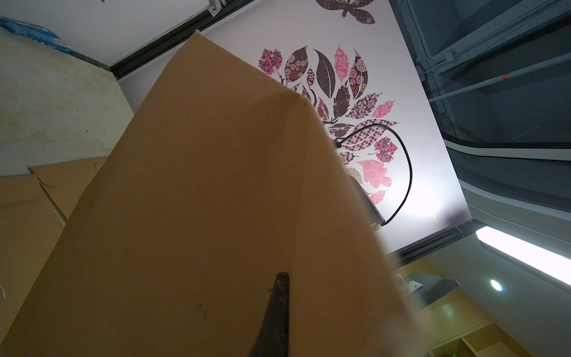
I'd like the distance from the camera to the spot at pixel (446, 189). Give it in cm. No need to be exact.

Roughly 73 cm from the viewpoint.

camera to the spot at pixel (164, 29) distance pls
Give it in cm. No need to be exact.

The spot at pixel (164, 29) sits about 66 cm away.

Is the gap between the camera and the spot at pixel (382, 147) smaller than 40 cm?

No

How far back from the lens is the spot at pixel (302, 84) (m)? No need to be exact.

It's about 0.71 m away.

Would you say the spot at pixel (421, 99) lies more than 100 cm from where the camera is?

No

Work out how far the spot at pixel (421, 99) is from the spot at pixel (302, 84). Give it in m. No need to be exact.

roughly 0.42 m

